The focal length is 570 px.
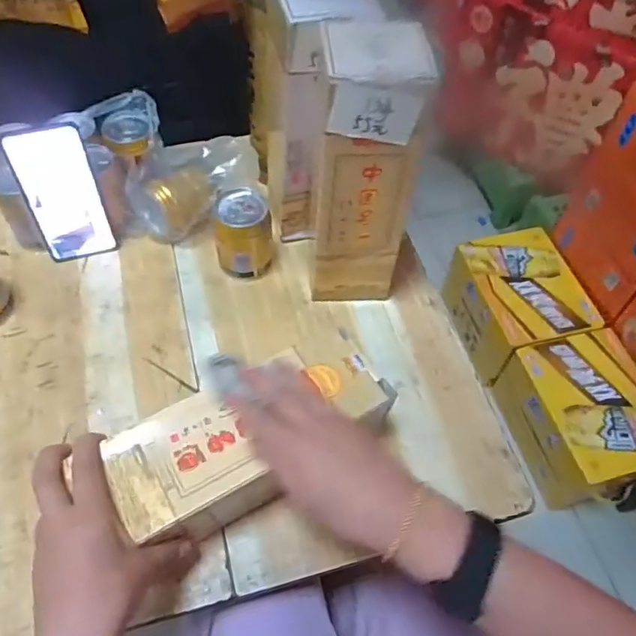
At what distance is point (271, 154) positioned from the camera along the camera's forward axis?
70.1cm

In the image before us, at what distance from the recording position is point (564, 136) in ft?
4.147

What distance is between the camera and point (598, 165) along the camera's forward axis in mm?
1060

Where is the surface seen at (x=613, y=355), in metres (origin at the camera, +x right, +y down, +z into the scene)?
(0.564, 0.071, 1.085)

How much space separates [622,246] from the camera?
1.049m

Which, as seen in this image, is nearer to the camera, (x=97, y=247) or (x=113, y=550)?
(x=113, y=550)

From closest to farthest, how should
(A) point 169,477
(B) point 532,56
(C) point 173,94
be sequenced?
(A) point 169,477 < (C) point 173,94 < (B) point 532,56

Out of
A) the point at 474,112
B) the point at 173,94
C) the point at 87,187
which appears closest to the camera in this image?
the point at 87,187

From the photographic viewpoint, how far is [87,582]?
378mm

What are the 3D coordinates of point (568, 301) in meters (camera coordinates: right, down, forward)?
(0.512, -0.033, 1.163)

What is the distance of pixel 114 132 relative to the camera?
0.688 meters

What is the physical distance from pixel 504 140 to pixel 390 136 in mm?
1004

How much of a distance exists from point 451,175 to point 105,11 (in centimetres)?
95.8

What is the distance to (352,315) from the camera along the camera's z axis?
0.655 metres

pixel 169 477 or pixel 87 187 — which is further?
pixel 87 187

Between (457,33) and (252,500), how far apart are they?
1222 mm

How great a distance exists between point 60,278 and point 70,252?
0.111 feet

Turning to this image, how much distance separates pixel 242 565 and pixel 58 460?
18.1 cm

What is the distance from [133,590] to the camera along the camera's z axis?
1.258 ft

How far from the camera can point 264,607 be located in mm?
539

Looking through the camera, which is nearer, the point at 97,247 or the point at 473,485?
the point at 473,485

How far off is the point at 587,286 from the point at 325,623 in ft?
2.894

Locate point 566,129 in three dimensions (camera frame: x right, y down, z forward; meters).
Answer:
(0.545, -0.413, 1.245)
